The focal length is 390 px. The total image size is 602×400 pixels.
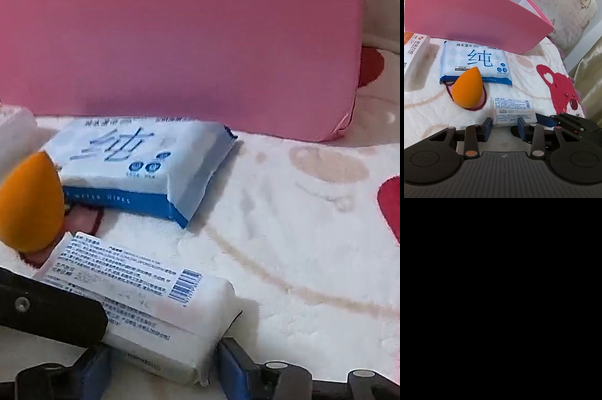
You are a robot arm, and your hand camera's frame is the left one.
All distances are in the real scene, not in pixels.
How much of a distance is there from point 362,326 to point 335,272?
0.029m

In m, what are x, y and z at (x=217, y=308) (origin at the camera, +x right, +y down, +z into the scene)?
(0.006, 0.034, 0.122)

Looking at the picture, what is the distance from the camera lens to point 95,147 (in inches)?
9.07

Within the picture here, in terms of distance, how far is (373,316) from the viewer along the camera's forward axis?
0.146 metres

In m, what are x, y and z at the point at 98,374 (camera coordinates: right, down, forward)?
(-0.029, 0.049, 0.104)

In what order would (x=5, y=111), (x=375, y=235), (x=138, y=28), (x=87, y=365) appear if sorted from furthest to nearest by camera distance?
(x=5, y=111), (x=138, y=28), (x=375, y=235), (x=87, y=365)

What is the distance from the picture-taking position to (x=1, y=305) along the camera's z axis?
10.0cm

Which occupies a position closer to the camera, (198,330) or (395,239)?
(198,330)

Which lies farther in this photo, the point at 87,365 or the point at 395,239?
the point at 395,239

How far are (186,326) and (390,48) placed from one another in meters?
0.353

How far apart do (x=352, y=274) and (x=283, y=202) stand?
55 millimetres

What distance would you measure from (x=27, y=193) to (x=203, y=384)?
0.126 m

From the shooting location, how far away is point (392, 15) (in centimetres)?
32.7

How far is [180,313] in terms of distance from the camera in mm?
121

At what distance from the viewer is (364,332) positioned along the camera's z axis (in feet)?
0.464

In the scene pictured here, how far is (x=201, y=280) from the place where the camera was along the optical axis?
0.130m

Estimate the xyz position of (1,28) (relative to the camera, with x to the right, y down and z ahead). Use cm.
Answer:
(-14.1, -13.3, 25.1)

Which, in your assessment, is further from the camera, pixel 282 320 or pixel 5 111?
pixel 5 111

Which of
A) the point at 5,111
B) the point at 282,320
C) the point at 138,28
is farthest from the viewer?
the point at 5,111

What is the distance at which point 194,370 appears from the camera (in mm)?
110

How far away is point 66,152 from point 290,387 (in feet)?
0.644

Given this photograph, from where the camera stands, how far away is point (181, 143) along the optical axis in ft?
0.698

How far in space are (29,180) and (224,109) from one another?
0.126 m
